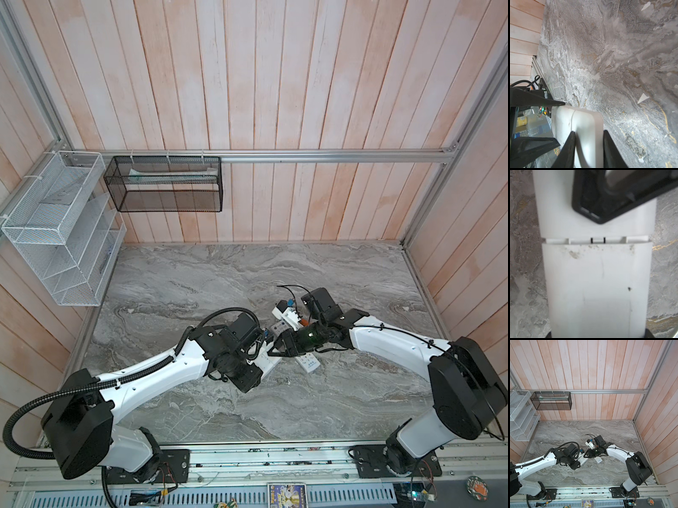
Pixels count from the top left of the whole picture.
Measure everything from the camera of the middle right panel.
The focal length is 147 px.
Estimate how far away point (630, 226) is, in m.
0.065
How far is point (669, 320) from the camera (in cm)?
20.3
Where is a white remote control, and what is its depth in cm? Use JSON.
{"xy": [597, 289], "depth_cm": 7.1}
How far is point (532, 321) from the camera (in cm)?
17.3
